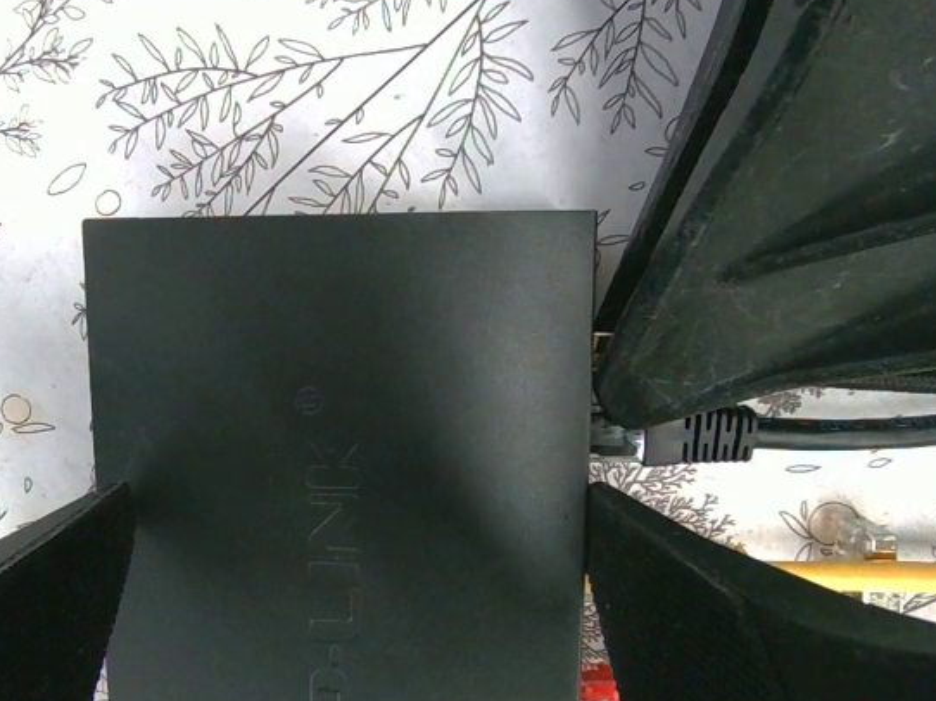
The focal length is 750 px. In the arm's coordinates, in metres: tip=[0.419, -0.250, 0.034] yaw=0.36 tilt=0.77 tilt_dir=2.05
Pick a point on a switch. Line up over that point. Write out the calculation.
Switch: at (342, 494)
Going straight down, the gripper lands at: (359, 489)
Error right in the image ≈ -0.002 m
Error up in the image ≈ 0.001 m
Image right, in the arm's axes = (cos(yaw), sin(yaw)) = (cos(0.36), sin(0.36)) = (0.936, 0.352)
Image up, in the arm's axes = (-sin(yaw), cos(yaw)) = (-0.352, 0.936)
Move = error right × image right + error up × image up = -0.002 × (0.936, 0.352) + 0.001 × (-0.352, 0.936) = (-0.002, 0.000) m
New position = tip + move = (0.419, -0.250) + (-0.002, 0.000) = (0.417, -0.250) m
Length of the move = √((-0.002)² + 0.000²) = 0.002 m
Lined up already (within 0.02 m)? 0.002 < 0.02, so yes
